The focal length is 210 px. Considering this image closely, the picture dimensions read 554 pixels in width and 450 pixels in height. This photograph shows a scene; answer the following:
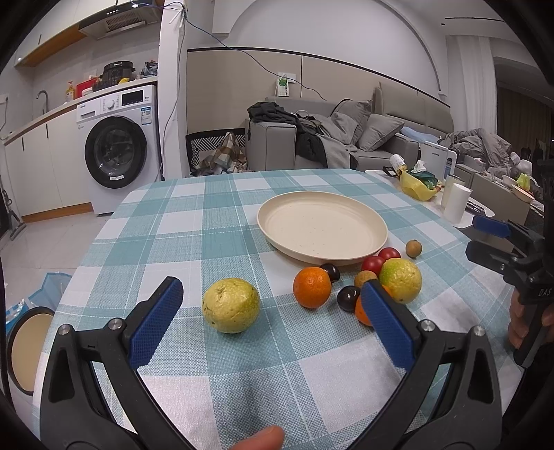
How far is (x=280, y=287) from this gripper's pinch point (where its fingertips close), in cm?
14.0

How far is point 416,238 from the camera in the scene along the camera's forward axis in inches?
13.78

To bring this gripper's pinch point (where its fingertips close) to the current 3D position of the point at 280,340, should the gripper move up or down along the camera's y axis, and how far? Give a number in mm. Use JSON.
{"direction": "down", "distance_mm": 91}

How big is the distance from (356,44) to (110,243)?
9.503 feet

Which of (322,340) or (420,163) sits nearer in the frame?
(322,340)

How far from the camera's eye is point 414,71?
6.737 ft

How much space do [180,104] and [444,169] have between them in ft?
6.283

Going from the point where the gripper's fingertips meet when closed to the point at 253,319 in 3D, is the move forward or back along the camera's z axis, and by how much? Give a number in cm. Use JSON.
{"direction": "forward", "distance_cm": 5.4}

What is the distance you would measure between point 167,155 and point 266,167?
77.4cm

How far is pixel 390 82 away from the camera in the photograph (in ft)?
6.733

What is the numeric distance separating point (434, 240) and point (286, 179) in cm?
43.1

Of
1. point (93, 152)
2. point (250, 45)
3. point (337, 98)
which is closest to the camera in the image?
point (93, 152)

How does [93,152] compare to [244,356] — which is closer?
[244,356]

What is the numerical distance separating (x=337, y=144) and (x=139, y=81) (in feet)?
5.157

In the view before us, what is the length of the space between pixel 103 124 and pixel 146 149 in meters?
0.438

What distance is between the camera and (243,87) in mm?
1807

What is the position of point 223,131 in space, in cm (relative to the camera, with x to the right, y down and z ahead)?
(-47.1, -86.3, 197.9)

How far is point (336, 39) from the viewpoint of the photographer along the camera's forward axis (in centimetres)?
170.8

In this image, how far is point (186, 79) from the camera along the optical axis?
1625 mm

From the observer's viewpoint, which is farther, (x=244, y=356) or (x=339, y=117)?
(x=339, y=117)

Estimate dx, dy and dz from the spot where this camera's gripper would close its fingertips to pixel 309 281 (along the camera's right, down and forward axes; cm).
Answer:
(4.1, 3.3, 8.3)

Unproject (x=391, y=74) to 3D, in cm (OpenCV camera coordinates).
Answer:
(162.0, -191.3, 202.5)

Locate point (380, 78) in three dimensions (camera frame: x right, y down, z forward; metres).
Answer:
(1.386, -1.751, 2.008)

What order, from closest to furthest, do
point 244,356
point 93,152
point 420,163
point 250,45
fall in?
point 244,356 → point 420,163 → point 93,152 → point 250,45

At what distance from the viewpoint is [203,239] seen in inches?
13.66

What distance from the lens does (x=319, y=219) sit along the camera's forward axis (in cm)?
40.4

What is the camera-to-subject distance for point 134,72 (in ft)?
4.420
